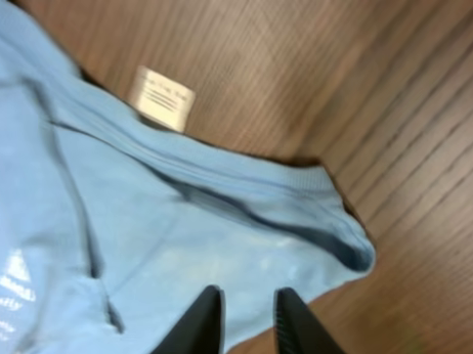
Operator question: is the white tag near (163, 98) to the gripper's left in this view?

Yes

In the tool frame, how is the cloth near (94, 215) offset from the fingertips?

3.8 in left; 1.3 in down; 4.2 in forward

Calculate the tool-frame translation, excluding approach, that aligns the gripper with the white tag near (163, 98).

1.7 in left; 1.6 in up

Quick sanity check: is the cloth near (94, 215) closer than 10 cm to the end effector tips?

No

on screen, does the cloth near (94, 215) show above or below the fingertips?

Above

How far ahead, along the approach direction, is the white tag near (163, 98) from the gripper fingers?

3.7 in

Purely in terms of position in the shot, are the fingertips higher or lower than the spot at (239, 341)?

Higher

